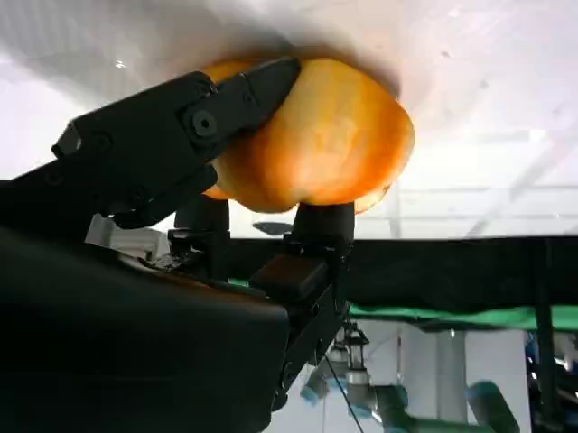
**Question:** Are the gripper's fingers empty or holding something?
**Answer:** holding something

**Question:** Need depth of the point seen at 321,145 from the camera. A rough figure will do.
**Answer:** Around 11 cm.

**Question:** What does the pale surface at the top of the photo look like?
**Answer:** It is a smooth, whitish surface with some glare and faint lines.

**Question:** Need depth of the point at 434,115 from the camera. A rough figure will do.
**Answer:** Around 16 cm.

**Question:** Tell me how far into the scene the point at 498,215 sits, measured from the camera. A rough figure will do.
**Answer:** Around 32 cm.

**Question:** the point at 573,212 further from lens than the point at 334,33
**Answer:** Yes.

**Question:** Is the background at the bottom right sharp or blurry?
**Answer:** somewhat blurry

